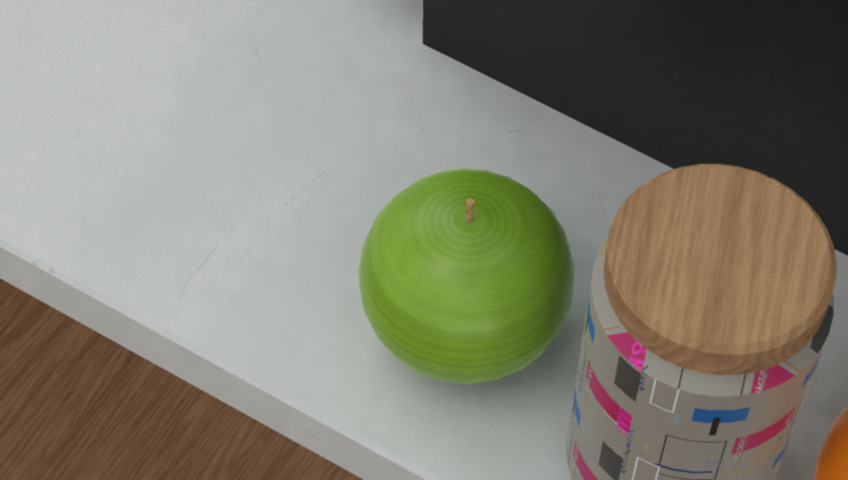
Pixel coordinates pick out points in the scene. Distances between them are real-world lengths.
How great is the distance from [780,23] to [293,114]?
196mm

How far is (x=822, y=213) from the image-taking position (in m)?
0.646

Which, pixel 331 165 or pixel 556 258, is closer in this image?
pixel 556 258

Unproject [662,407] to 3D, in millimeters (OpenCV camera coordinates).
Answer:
(68, 47, 513)

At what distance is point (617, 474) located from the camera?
0.559m

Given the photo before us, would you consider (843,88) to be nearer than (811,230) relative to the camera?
No

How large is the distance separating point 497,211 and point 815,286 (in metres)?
0.123

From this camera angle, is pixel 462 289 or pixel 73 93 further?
pixel 73 93

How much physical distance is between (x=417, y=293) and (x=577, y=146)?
0.131 m

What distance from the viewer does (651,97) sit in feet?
2.143

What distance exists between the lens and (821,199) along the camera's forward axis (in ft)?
2.102

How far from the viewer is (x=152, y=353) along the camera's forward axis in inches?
25.75

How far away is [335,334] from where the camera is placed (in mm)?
635

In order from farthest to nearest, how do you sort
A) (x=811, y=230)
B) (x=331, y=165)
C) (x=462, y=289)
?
(x=331, y=165) → (x=462, y=289) → (x=811, y=230)

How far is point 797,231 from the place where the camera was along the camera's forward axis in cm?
50.7

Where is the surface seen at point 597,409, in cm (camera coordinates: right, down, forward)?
(5.2, 5.1, 54.4)

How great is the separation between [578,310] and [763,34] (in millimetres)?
118

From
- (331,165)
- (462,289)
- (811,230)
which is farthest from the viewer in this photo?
(331,165)

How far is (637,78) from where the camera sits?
65.0cm

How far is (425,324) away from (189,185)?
0.442 feet

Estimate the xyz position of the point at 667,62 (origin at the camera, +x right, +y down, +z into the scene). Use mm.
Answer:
(85, -62, 634)

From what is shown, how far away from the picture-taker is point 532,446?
2.006 feet

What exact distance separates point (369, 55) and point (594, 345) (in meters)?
0.219
